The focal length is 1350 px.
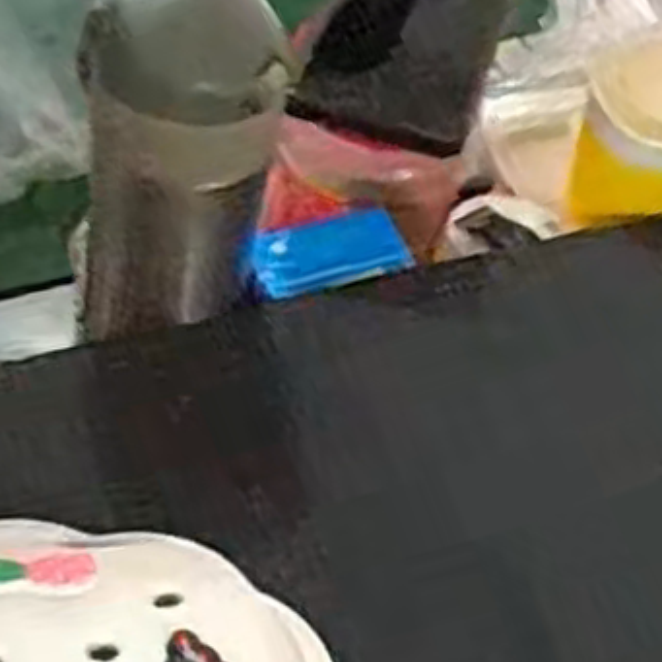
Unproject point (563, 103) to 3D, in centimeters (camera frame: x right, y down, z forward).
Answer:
(12.4, -12.1, 73.3)

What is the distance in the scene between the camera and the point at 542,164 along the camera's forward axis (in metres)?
0.653

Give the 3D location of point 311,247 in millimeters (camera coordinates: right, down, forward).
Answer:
(-8, -33, 531)

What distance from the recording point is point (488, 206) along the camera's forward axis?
0.600m

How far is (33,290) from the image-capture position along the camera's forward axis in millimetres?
627

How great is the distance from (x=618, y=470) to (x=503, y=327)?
7.3 centimetres

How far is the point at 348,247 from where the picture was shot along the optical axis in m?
0.535

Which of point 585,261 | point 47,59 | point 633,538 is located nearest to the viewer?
point 633,538

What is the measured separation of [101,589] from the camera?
1.072 feet

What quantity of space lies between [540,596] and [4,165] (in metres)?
0.346

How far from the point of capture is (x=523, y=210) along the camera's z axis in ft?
1.984

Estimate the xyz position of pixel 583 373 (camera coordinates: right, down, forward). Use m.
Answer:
(0.097, 0.016, 0.531)

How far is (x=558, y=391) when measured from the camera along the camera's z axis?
529 millimetres

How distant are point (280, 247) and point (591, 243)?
136 millimetres

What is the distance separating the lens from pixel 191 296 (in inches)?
19.46

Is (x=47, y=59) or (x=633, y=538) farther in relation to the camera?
(x=47, y=59)

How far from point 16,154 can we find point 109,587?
1.256ft

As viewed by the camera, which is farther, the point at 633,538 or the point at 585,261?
the point at 585,261

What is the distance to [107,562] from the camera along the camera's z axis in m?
0.336

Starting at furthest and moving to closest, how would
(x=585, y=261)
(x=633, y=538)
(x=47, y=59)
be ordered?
(x=47, y=59), (x=585, y=261), (x=633, y=538)

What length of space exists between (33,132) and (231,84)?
0.885ft

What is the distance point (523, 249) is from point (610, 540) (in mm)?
140
